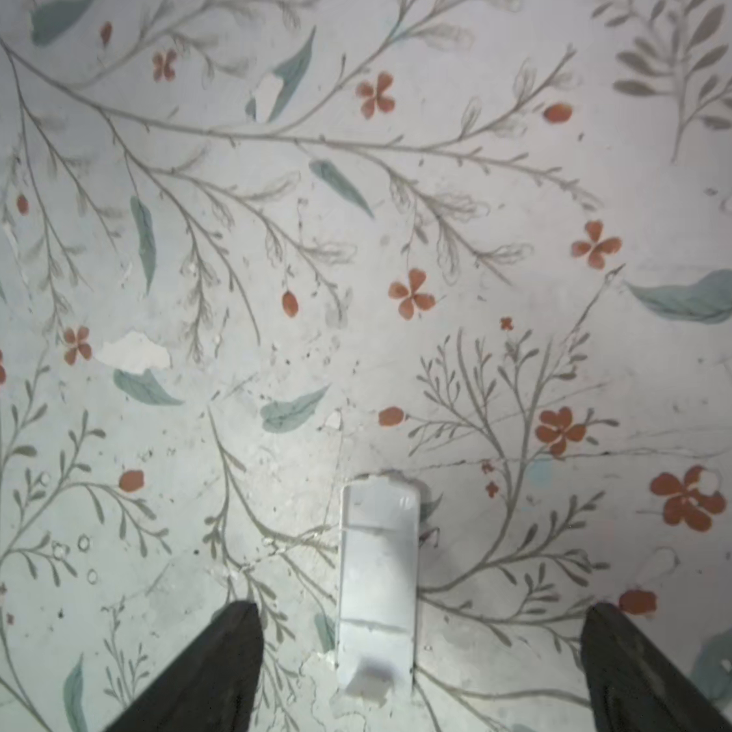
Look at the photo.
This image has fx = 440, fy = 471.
> teleop here, will the small flat white cover fit between the pads at 1 cm open? Answer yes or no.
No
> how long is the small flat white cover actually, not in the image
Reply in plain English.
In real life, the small flat white cover is about 6.5 cm long.
> camera to the small flat white cover distance pls
Reply in plain English.
In camera coordinates, the small flat white cover has a depth of 13.2 cm.
